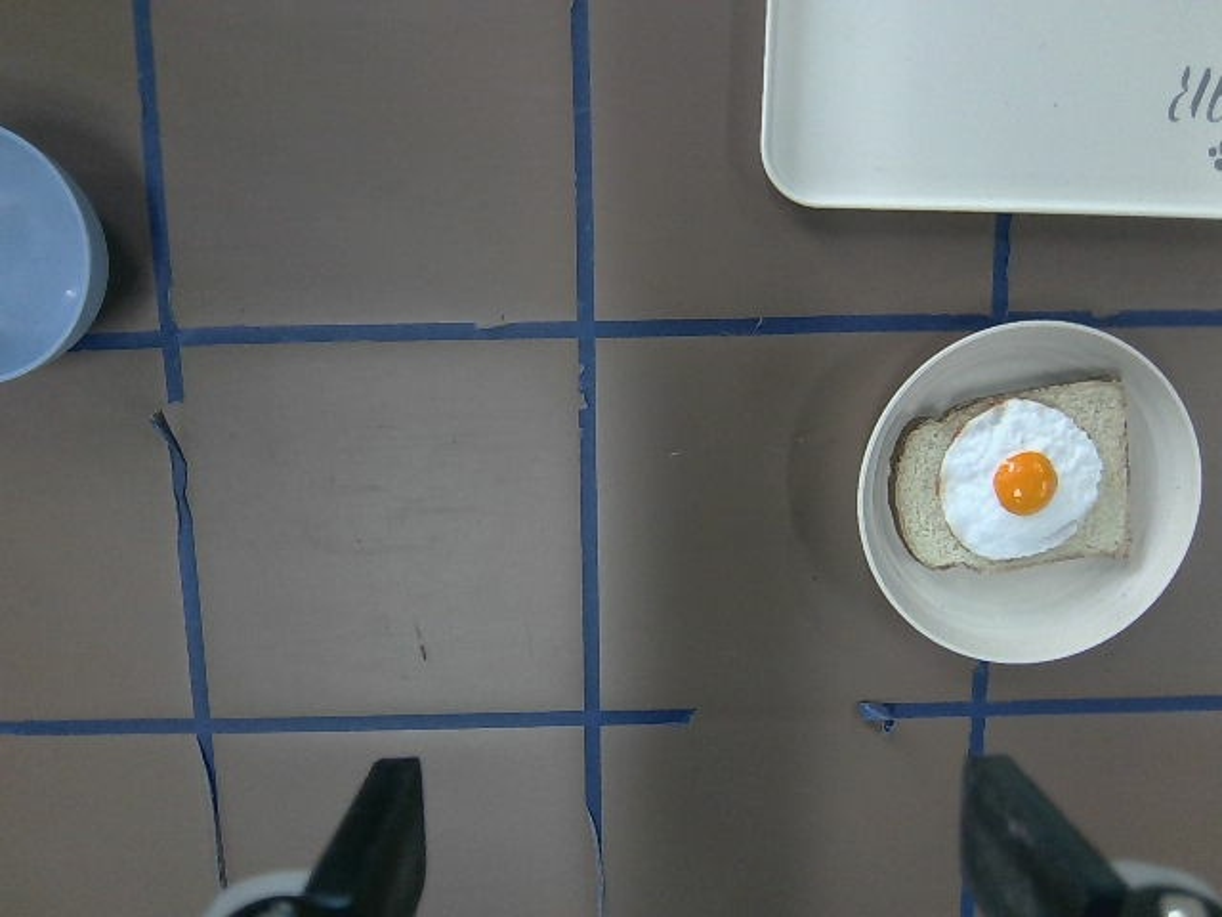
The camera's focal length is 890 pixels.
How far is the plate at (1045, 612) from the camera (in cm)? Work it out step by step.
Actual size ≈ 19.9 cm
Edges: (1029, 321), (1029, 661)
Size in the image = 661 - 321 = 340 px
Depth = focal length × actual size / size in the image = 890 × 19.9 / 340 = 52.1 cm
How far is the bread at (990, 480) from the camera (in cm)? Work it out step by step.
Actual size ≈ 13.7 cm
Edges: (891, 491), (1126, 465)
Size in the image = √((1126 - 891)² + (491 - 465)²) = 236 px
Depth = focal length × actual size / size in the image = 890 × 13.7 / 236 = 51.7 cm
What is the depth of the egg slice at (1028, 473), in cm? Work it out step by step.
Actual size ≈ 9.0 cm
Edges: (947, 520), (1088, 439)
Size in the image = √((1088 - 947)² + (520 - 439)²) = 163 px
Depth = focal length × actual size / size in the image = 890 × 9.0 / 163 = 49.1 cm
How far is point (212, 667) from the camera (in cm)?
54.0
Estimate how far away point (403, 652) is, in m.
0.541
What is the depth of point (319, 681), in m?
0.543
